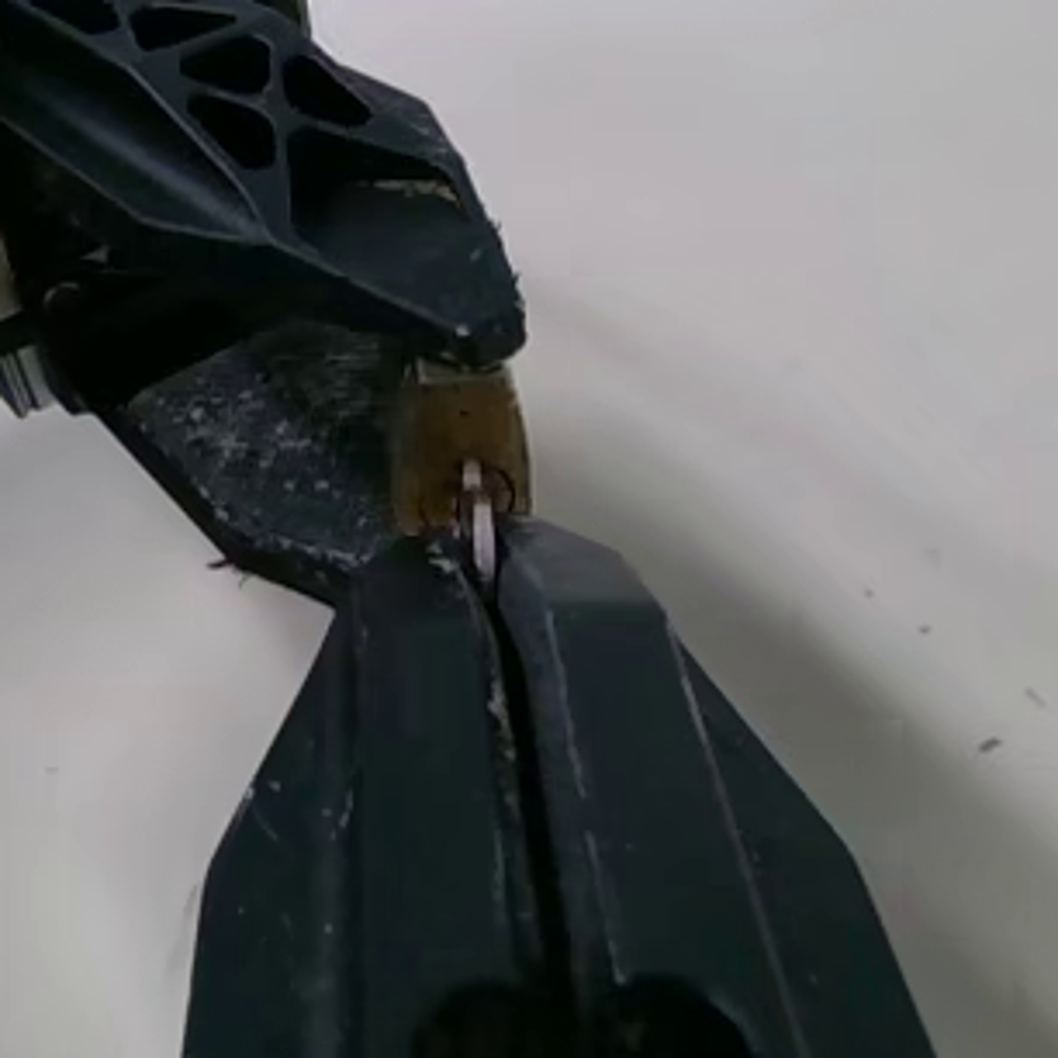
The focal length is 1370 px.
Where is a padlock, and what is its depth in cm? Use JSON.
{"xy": [454, 433], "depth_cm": 10.6}
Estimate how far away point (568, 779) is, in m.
0.066
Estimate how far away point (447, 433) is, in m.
0.106
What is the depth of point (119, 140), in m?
0.121
